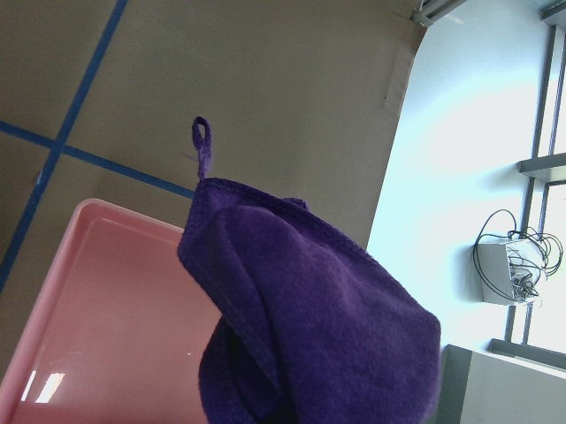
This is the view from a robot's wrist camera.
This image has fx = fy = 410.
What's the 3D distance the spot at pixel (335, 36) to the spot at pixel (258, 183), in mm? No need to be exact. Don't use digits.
two hundred forty-four millimetres

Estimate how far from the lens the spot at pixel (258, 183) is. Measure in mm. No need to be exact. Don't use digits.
five hundred twenty-one millimetres

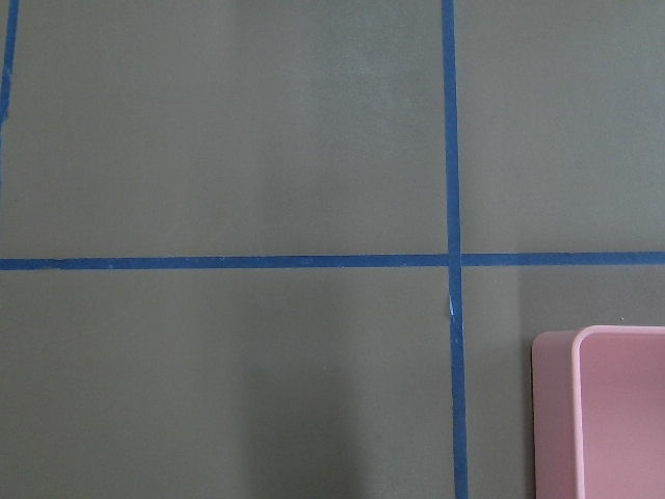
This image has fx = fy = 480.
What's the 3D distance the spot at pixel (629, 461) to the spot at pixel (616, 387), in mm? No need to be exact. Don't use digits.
fifty-five millimetres

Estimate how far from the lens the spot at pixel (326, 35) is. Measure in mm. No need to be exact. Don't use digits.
four hundred twenty millimetres

